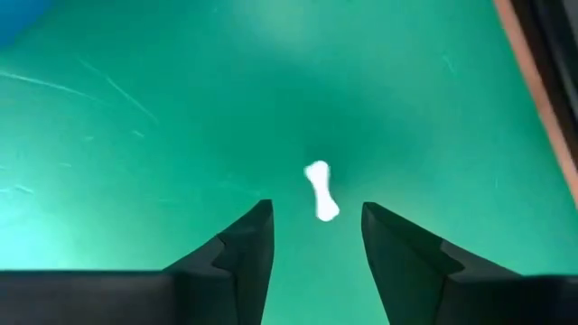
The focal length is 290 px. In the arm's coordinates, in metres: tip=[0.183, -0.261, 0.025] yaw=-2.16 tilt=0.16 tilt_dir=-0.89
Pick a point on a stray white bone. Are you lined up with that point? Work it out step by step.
Stray white bone: pixel (321, 190)
Where the gripper would land: (312, 199)
Offset right in the picture ≈ 0.004 m
Offset up in the picture ≈ 0.004 m
Picture right, in the arm's axes = (cos(yaw), sin(yaw)) = (cos(-2.16), sin(-2.16)) = (-0.556, -0.831)
Picture up, in the arm's axes = (-sin(yaw), cos(yaw)) = (0.831, -0.556)
Move = offset right × picture right + offset up × picture up = 0.004 × (-0.556, -0.831) + 0.004 × (0.831, -0.556) = (0.001, -0.006) m
Goal = tip + move = (0.183, -0.261) + (0.001, -0.006) = (0.184, -0.267) m
Length of the move = √(0.001² + (-0.006)²) = 0.006 m
Lined up (within 0.02 m)? 0.006 < 0.02, so yes
